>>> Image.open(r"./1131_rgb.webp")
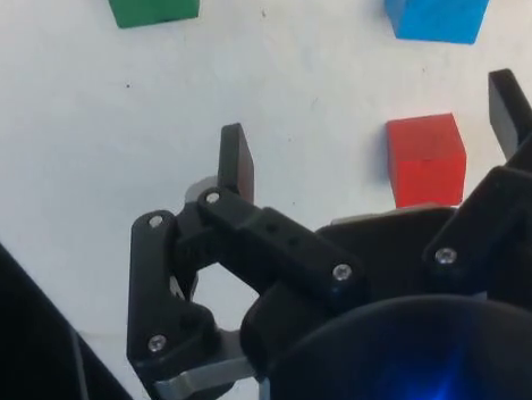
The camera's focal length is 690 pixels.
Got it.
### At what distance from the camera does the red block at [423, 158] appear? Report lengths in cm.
49.5

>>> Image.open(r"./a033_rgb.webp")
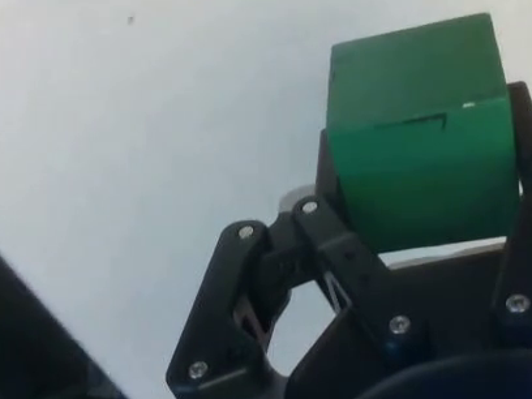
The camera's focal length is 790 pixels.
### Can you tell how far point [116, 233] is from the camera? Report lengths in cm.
50.1

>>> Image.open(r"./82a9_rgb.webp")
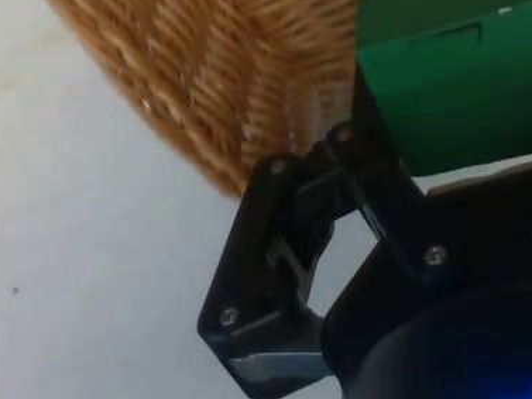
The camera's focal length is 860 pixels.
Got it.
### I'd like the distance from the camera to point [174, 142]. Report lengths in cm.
29.3

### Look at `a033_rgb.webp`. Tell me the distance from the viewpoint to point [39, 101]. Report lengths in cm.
45.2

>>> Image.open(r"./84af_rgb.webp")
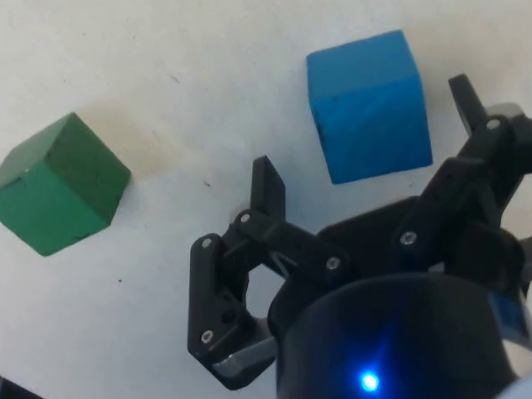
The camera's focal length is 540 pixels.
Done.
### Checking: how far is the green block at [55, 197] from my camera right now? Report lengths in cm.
28.0

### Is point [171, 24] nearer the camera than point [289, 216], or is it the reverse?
point [171, 24]

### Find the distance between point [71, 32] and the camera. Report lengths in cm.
27.7

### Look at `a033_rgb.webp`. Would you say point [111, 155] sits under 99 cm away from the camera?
Yes.

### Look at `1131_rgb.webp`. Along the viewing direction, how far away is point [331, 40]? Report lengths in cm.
48.2

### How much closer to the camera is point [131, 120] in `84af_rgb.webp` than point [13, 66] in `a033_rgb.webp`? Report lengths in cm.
13.5

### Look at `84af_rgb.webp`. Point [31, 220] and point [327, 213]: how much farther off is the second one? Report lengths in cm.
5.1

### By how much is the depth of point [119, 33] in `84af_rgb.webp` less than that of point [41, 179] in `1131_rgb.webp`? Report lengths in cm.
28.7

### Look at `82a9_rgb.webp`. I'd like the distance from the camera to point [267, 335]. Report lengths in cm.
16.1

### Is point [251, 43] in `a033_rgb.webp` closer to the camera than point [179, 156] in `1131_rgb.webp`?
Yes.

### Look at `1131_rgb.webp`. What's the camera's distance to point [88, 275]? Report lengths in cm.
64.3

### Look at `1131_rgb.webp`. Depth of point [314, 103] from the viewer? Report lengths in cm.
51.7

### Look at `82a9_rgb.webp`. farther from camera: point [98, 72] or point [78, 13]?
point [98, 72]

